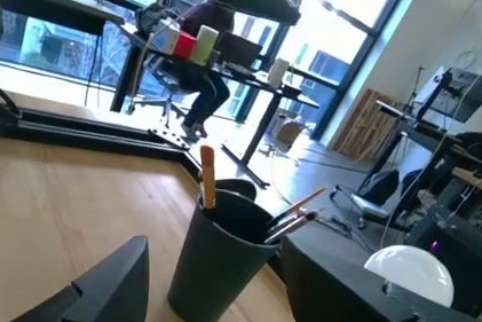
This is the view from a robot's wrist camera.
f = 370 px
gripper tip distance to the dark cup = 18.8 cm
